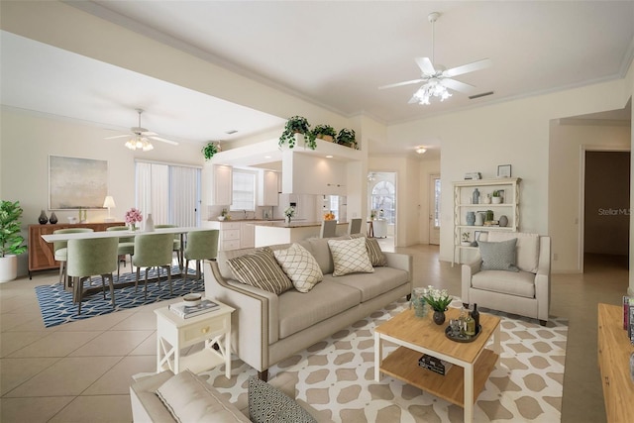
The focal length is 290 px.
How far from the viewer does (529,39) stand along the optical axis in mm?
3602

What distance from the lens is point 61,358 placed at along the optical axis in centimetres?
244

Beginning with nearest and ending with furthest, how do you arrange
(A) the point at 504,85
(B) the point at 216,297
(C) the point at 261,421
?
(C) the point at 261,421 < (B) the point at 216,297 < (A) the point at 504,85

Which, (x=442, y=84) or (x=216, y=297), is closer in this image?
(x=216, y=297)

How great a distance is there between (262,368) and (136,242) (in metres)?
2.94

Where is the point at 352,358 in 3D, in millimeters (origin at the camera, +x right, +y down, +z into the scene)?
(297, 1237, 2453)

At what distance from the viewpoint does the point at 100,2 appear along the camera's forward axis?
118 inches

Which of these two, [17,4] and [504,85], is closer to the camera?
[17,4]

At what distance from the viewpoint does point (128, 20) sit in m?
3.27

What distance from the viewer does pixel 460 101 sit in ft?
18.7

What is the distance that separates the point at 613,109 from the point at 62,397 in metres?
7.51

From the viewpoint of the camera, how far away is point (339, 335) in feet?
9.39

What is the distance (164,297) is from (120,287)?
0.91 metres

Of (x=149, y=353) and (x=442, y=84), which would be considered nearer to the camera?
(x=149, y=353)

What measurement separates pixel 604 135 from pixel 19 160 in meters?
10.6

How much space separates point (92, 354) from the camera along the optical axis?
252 centimetres

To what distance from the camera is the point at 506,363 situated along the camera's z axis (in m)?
2.38

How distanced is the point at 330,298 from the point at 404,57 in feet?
11.2

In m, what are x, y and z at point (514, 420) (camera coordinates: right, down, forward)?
(1.20, 1.27, 1.77)

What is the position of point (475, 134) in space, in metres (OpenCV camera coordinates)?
(3.21, -1.56, 5.86)

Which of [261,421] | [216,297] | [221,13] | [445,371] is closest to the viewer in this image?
[261,421]

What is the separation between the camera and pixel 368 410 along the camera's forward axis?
185 cm

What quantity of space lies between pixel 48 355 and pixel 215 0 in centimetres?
361
